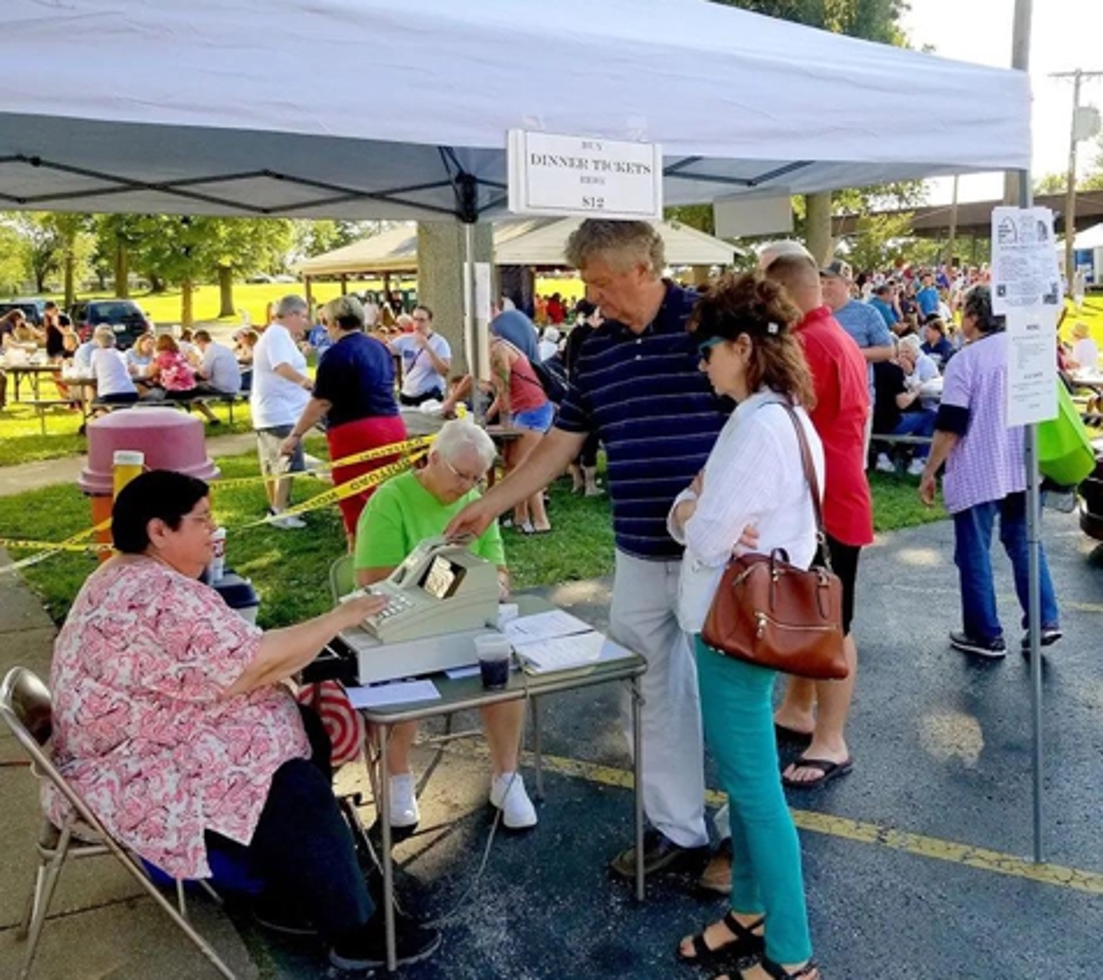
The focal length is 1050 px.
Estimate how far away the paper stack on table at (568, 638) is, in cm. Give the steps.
Edges: (524, 670), (627, 649)
Physical size ≈ 30.5 cm
Size in pixels = √((627 − 524)² + (670 − 649)²) = 105 px
Distance = focal length × physical size / size in pixels = 1050 × 30.5 / 105 = 305.0 cm
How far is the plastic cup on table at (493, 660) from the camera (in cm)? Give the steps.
Edges: (490, 631), (500, 689)
Physical size ≈ 15.2 cm
Size in pixels = √((500 − 490)² + (689 − 631)²) = 59 px
Distance = focal length × physical size / size in pixels = 1050 × 15.2 / 59 = 270.5 cm
